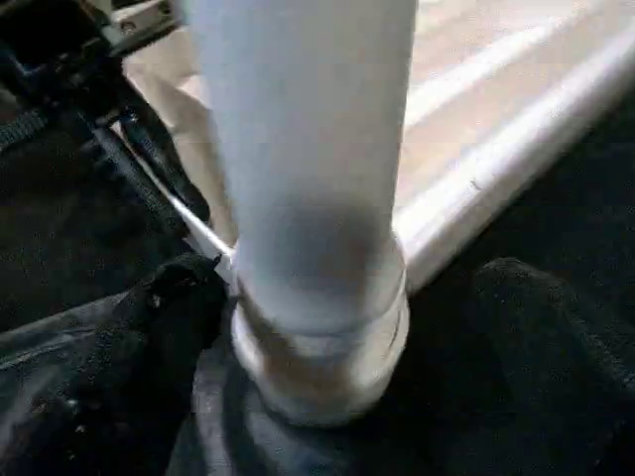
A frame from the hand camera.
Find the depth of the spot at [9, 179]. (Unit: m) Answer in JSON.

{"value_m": 0.257}

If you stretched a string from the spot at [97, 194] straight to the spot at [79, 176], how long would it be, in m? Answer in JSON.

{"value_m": 0.027}

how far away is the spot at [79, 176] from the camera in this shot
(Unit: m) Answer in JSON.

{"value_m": 0.258}

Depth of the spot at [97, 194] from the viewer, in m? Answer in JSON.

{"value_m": 0.246}

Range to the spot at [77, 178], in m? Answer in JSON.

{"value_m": 0.257}

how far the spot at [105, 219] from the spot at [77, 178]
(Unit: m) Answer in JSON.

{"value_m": 0.050}

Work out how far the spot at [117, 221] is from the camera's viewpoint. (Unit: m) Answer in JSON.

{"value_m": 0.230}

